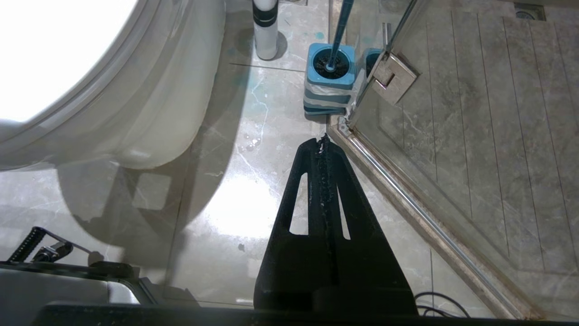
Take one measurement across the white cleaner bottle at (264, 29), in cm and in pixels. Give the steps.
Real size ≈ 5.6 cm
Edges: (254, 29), (277, 29)
Apparent size = 277 - 254 = 23 px
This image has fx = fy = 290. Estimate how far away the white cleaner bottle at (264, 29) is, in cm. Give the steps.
Distance = focal length * real size / apparent size = 290 * 5.6 / 23 = 70.6 cm
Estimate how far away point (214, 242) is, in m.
0.644
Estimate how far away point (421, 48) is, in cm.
43.7
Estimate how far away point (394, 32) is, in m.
0.439
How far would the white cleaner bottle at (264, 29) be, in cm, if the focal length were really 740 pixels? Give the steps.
Distance = focal length * real size / apparent size = 740 * 5.6 / 23 = 180.2 cm
